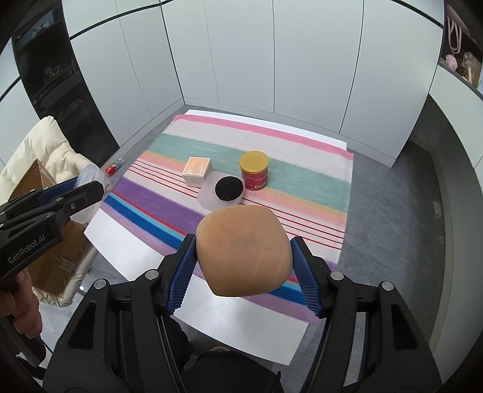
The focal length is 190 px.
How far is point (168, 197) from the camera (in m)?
0.392
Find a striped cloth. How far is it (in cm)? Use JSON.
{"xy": [307, 191], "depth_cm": 37.4}
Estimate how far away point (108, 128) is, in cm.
100.8
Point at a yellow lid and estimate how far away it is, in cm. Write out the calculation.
Pixel: (254, 163)
Edge pixels: (239, 162), (268, 162)
Span in pixels = 268 - 239 = 29 px
Real span ≈ 5.6 cm
Distance = focal length · real span / span in pixels = 190 · 5.6 / 29 = 36.7 cm
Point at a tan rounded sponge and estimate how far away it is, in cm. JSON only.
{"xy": [244, 250], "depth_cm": 10.3}
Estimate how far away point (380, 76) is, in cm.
60.9
